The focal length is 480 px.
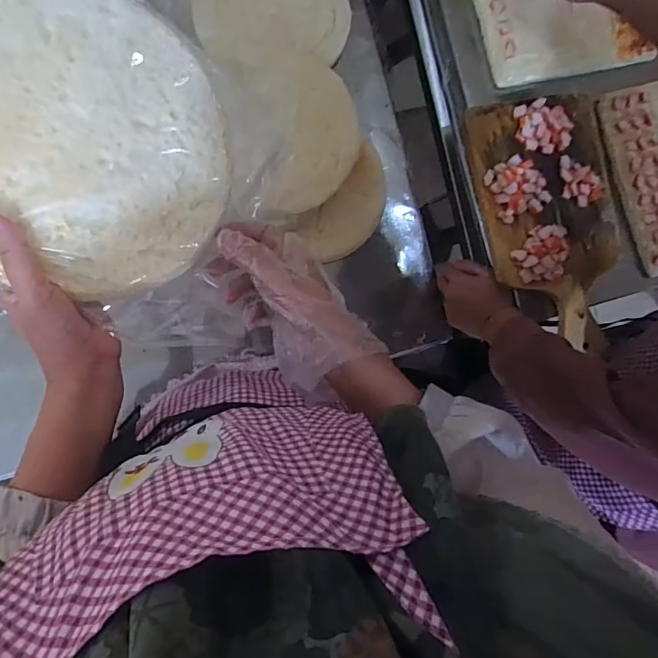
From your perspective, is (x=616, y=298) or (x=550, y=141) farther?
(x=616, y=298)

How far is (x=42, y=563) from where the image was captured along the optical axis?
22.1 cm

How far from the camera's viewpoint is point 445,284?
64.3 cm

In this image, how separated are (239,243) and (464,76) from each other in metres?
0.42

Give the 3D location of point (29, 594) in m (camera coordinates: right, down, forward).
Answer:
(-0.131, 0.116, 0.207)

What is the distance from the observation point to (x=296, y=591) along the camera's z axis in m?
0.19

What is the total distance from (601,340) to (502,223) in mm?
200

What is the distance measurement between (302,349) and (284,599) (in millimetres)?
202

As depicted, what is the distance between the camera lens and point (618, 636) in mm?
182

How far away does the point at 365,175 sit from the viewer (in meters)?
0.65

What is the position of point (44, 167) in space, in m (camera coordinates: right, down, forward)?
(-0.187, -0.106, 0.313)

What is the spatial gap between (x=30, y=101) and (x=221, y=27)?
0.39 metres

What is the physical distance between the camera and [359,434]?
28.4 centimetres

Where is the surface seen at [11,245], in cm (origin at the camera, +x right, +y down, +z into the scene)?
(-20.0, -5.3, 30.1)

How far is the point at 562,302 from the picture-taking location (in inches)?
23.96

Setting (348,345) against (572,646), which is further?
(348,345)

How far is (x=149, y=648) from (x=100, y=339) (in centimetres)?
23.6

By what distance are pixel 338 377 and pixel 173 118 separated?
0.23 m

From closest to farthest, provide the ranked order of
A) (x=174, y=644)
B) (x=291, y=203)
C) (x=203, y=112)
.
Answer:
1. (x=174, y=644)
2. (x=203, y=112)
3. (x=291, y=203)

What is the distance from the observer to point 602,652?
0.582ft

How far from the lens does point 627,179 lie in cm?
62.6

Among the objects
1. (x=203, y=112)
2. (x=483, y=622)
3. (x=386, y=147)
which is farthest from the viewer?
(x=386, y=147)

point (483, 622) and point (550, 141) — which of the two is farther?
point (550, 141)
